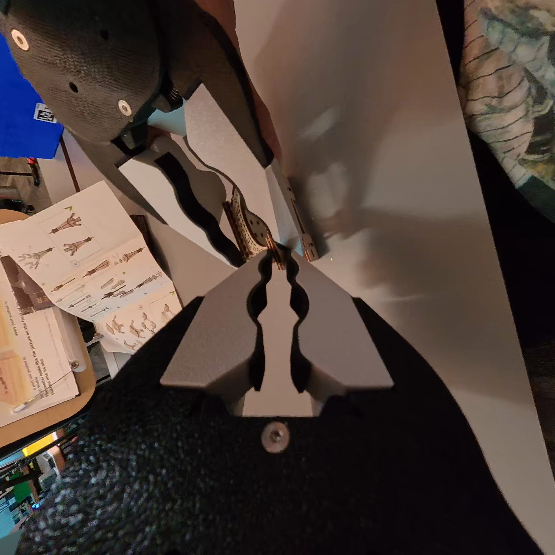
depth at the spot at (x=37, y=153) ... 48.0 cm
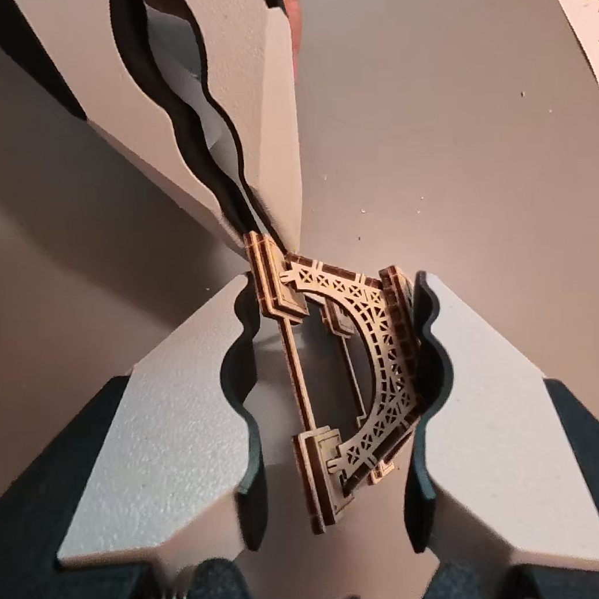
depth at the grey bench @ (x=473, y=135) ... 24.7 cm
